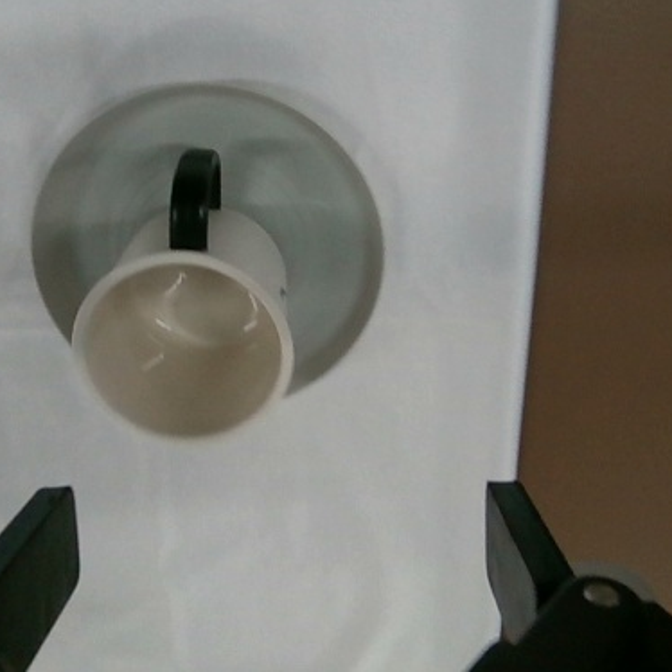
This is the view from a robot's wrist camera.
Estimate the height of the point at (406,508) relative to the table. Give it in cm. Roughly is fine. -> Its height is 0 centimeters.
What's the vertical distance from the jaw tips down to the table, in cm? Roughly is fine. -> The tips are 22 centimeters up.
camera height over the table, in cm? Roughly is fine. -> It's 35 centimeters up.
